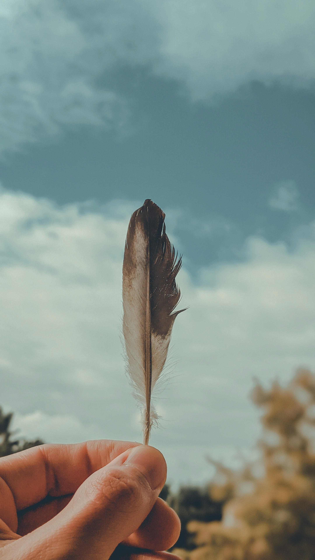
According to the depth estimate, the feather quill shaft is 0.18 m from the camera.
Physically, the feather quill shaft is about 0.09 m in length.
